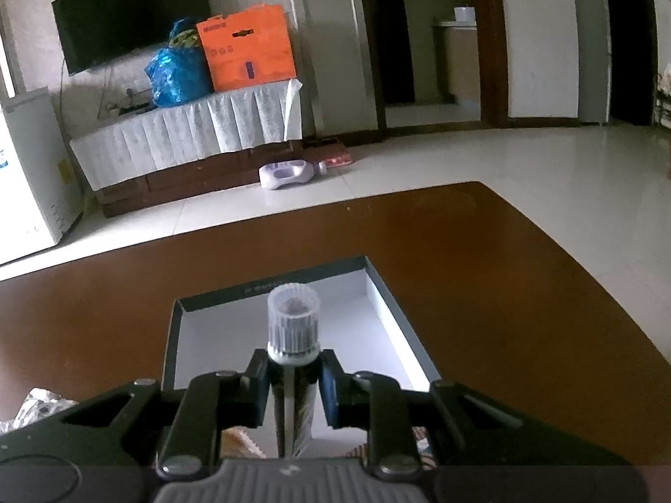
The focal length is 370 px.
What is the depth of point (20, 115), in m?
1.506
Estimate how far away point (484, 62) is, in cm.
223.8
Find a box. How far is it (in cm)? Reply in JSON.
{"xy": [400, 336], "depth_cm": 26.9}
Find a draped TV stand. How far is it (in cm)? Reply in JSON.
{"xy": [184, 138], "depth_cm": 178.7}
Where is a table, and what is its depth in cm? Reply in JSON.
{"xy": [503, 257], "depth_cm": 36.0}
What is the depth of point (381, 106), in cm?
219.6
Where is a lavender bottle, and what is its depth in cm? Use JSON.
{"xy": [287, 175], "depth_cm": 181.8}
